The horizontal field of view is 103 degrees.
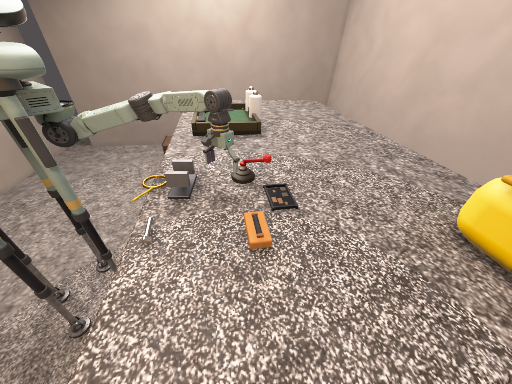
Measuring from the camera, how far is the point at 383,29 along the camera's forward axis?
6.811 feet

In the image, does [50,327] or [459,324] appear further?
[50,327]

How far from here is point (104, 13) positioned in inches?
86.72

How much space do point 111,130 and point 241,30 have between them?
220.2cm

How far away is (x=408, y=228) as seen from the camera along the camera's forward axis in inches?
26.41

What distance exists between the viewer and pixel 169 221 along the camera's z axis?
655 millimetres

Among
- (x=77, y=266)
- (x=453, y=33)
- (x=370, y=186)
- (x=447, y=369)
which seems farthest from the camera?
(x=453, y=33)

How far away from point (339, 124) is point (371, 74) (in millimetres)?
1199

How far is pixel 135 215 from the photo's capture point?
5.902ft

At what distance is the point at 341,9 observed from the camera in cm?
255.5

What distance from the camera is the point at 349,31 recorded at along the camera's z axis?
2.581 m

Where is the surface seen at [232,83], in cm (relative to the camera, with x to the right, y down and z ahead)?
(-32.4, -149.8, 280.8)

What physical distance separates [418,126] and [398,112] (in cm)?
27.3

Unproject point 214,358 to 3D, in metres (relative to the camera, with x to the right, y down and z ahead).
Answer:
(-0.076, 0.304, 0.371)

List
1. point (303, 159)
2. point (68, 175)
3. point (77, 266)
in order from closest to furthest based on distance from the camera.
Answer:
point (303, 159) < point (77, 266) < point (68, 175)

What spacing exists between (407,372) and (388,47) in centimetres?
264.9

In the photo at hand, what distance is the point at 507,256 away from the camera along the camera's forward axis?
51.0 cm

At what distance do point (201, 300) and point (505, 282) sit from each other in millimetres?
764

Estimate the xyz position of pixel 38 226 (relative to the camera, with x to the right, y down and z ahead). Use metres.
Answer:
(-1.764, 0.280, 1.650)

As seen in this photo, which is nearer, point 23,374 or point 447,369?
point 447,369

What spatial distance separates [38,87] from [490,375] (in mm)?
1393

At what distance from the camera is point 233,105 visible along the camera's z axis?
1.706 meters

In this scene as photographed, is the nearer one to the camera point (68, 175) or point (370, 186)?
point (370, 186)
